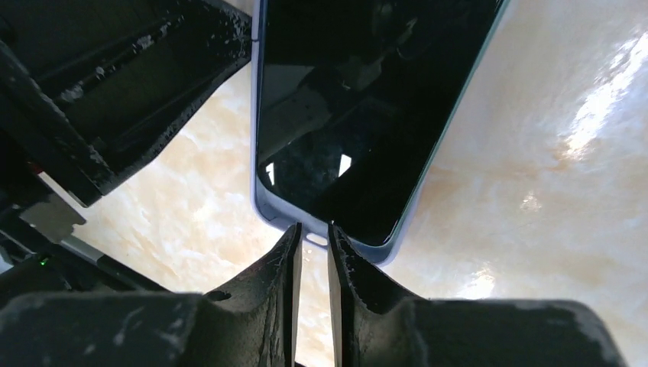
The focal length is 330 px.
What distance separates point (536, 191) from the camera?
Roughly 4.7 inches
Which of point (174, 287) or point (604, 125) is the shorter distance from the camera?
Point (604, 125)
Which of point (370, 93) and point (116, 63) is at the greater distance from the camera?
Point (370, 93)
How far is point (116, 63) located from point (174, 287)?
Roughly 9.0 inches
